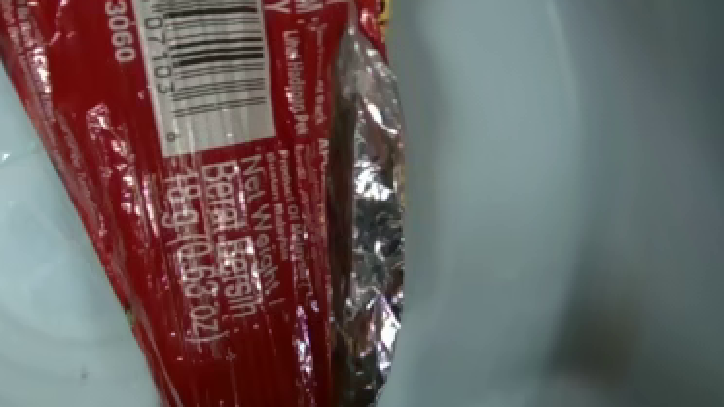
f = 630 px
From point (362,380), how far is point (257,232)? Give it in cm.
2.6

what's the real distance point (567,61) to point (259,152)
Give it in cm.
4.5

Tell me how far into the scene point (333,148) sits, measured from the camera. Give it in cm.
8.3

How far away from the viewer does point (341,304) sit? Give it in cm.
8.4

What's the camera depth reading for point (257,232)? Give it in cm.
8.1

